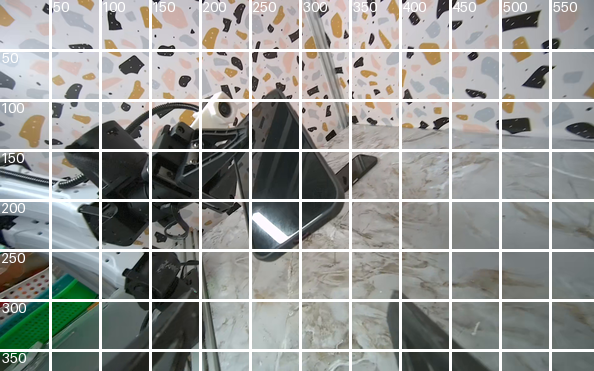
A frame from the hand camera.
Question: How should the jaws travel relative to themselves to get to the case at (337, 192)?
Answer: right by 2.8cm, up by 2.8cm, forward by 4.4cm

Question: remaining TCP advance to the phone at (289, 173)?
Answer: about 7.6cm

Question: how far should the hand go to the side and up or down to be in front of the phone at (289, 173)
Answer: left by 0.0cm, up by 2.5cm

